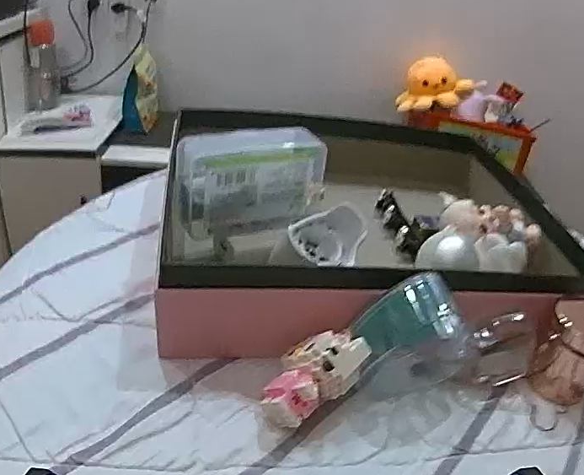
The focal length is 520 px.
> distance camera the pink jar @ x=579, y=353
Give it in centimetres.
approx. 25.6 cm
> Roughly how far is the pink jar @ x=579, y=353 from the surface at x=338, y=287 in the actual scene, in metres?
approx. 0.144 m
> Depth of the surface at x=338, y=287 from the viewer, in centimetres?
approx. 25.9 cm
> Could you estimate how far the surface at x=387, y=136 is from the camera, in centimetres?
approx. 47.0 cm
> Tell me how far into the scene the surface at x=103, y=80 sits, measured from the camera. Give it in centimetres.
approx. 142.6 cm
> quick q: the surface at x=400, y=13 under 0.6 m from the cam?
no
